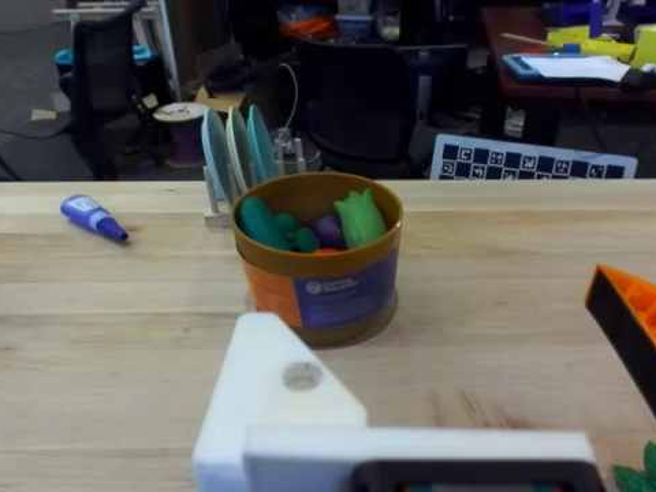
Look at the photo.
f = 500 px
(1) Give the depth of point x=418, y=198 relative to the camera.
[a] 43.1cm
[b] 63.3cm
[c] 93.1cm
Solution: [b] 63.3cm
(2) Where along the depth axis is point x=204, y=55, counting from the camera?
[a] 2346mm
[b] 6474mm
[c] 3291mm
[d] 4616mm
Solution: [c] 3291mm
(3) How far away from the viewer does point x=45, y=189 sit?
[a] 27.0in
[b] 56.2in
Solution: [a] 27.0in
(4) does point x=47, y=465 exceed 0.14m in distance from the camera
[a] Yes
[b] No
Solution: [a] Yes
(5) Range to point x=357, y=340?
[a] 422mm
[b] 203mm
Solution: [a] 422mm
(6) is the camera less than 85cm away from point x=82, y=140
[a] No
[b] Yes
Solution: [a] No
